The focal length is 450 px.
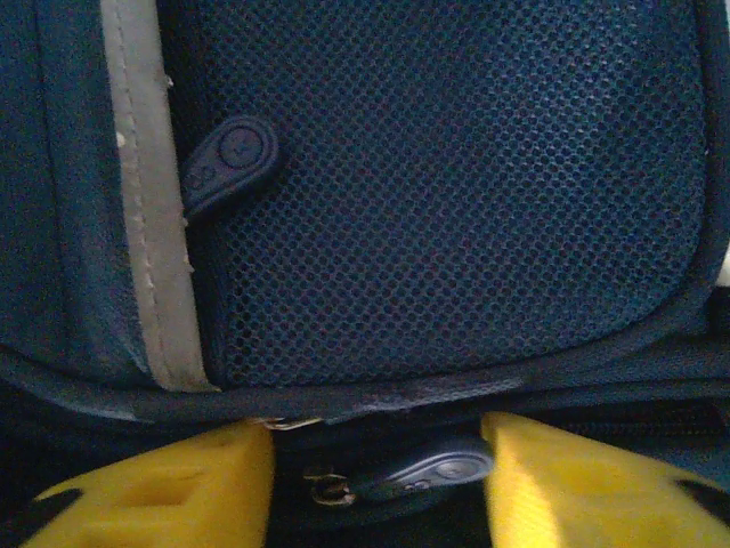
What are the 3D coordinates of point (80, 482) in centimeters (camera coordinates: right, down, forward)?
(-4.4, 3.2, 6.7)

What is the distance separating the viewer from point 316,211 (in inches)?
3.30

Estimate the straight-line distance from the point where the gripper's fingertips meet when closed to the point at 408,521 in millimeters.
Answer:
21

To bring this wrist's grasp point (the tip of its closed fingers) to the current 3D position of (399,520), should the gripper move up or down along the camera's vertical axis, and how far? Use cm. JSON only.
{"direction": "down", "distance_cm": 1.9}

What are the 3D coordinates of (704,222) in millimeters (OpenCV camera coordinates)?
(63, -10, 83)

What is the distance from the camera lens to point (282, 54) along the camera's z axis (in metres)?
0.09

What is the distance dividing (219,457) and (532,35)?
96mm

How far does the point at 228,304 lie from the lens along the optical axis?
0.08 m

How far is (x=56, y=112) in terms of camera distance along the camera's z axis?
0.08m

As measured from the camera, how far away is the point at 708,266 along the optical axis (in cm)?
8.2

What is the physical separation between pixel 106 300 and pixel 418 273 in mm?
57

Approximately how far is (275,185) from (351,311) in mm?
28

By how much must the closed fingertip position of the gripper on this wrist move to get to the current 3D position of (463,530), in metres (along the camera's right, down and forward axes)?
(0.019, 0.021, 0.002)

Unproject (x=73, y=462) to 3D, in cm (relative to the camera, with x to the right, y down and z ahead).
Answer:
(-6.2, 3.9, 9.2)

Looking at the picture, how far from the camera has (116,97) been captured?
0.08m

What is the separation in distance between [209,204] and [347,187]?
0.083 ft

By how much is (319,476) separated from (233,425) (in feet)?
0.07

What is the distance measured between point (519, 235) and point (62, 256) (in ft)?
0.28

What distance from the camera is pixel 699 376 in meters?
0.09

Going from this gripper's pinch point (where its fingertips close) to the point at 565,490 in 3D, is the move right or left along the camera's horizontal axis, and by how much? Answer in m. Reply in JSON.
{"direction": "right", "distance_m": 0.026}

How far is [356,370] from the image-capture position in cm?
8.0

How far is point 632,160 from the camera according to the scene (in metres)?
0.08
